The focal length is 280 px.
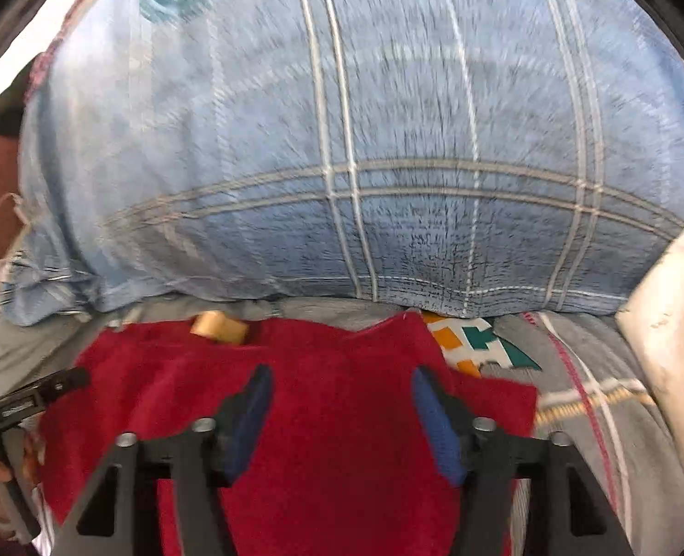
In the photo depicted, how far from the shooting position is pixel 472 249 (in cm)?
17.0

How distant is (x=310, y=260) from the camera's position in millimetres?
207

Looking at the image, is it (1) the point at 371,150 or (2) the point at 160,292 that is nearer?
(1) the point at 371,150

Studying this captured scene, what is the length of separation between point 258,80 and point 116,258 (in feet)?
0.818

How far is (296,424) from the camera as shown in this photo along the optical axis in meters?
0.126

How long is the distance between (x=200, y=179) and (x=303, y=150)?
0.277 ft

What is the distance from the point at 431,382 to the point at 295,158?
147 millimetres

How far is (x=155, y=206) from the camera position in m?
0.203

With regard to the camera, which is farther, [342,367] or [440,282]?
[440,282]

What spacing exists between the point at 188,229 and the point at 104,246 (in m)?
0.154

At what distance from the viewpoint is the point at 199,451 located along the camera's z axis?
0.193 ft

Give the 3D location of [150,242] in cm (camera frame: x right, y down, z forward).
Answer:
(-18.1, -3.6, 22.4)

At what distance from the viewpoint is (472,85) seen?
0.121m

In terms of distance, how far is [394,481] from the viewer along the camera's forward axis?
97 mm

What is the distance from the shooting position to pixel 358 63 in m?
0.131

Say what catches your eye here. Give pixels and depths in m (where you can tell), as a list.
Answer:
- tan tag (218, 327): 0.188 m
- white pillow (666, 302)
- red garment (335, 440): 0.117 m

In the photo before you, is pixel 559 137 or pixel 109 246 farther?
pixel 109 246

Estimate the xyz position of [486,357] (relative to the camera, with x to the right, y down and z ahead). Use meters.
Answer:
(0.097, 0.052, 0.167)
